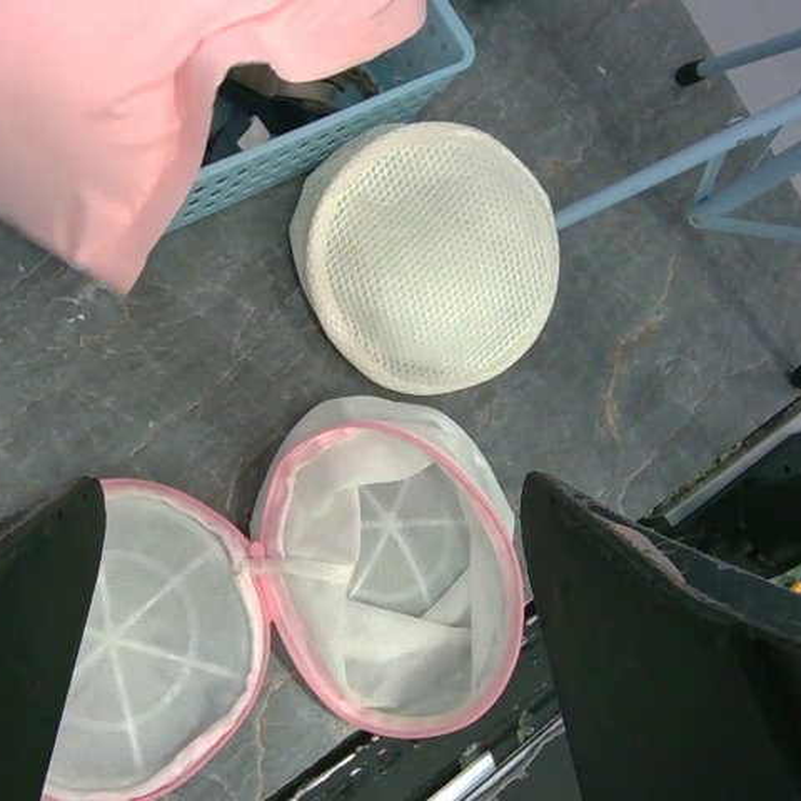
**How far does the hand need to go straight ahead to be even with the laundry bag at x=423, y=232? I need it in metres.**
About 0.273 m

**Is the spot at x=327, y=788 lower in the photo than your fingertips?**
Yes

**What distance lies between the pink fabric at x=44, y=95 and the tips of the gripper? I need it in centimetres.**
About 22.7 cm

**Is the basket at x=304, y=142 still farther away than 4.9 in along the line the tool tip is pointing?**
Yes

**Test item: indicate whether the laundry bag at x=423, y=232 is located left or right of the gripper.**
Right

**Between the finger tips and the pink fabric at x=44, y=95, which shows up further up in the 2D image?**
The pink fabric at x=44, y=95

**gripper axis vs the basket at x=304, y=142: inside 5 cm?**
No

